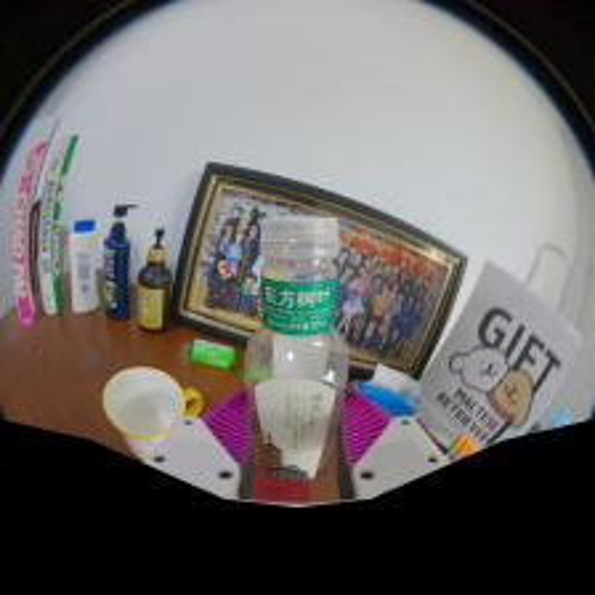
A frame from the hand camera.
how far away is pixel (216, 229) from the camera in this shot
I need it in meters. 0.427 meters
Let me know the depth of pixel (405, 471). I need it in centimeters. 5.6 centimeters
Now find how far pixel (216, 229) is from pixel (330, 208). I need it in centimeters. 22.7 centimeters
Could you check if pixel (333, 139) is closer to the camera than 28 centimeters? no
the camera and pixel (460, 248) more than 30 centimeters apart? yes
